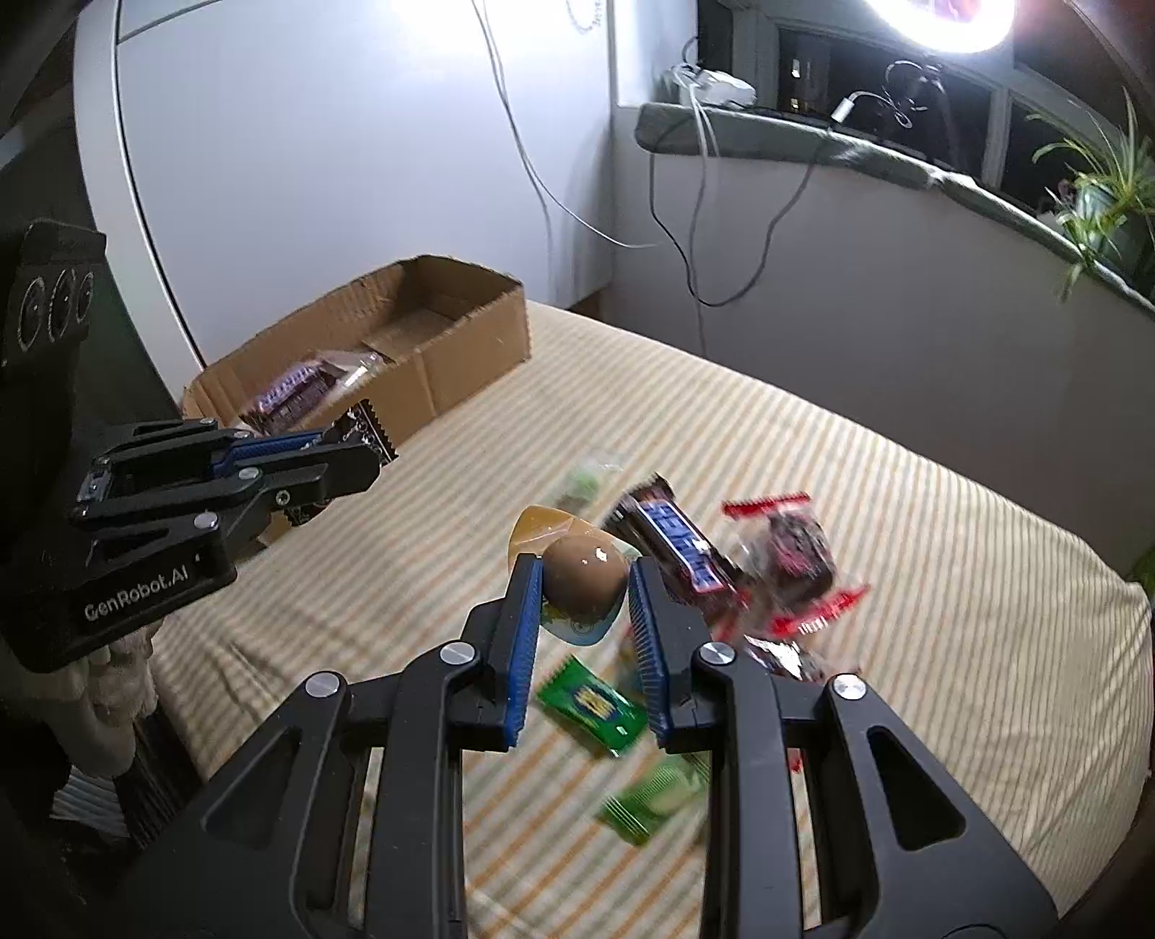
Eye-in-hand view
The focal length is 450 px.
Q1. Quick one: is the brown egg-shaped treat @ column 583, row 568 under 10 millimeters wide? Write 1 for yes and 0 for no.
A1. 0

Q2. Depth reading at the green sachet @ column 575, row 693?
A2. About 169 millimeters from the camera.

